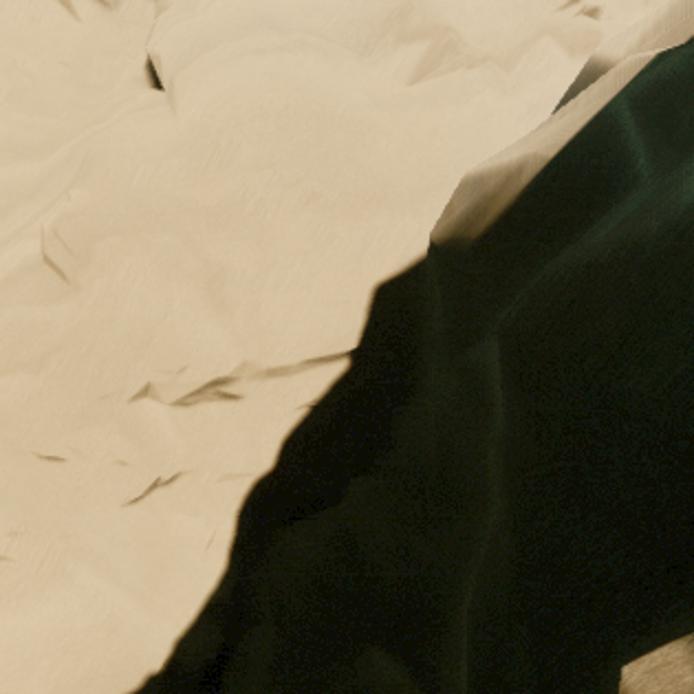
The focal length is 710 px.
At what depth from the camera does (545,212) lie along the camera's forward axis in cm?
513

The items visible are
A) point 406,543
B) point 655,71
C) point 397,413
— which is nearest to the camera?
point 655,71

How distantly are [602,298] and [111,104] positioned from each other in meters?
11.0

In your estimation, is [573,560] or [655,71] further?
[655,71]

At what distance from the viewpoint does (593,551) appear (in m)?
2.17

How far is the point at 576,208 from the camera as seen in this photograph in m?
4.78

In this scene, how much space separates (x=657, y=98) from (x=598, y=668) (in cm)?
272

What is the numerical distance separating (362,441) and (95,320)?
4272mm

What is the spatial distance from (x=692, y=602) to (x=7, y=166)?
11971mm

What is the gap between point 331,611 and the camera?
6745mm

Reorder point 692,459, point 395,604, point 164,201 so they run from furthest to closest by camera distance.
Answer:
point 164,201 > point 395,604 > point 692,459

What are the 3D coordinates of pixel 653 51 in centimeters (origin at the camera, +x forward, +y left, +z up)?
(508, -224, 215)

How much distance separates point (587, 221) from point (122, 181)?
23.0ft

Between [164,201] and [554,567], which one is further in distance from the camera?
[164,201]

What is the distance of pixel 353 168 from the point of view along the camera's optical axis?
9337 mm

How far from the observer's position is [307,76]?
9.42m

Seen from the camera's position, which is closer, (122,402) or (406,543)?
(406,543)

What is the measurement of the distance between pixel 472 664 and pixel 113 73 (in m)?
11.5

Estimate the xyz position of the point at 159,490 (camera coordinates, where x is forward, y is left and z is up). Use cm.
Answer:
(1051, 274, -213)

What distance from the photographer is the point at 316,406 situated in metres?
10.4

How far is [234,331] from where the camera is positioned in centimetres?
942

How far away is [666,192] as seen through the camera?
258 cm

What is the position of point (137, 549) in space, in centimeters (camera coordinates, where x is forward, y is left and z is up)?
(1007, 294, -288)
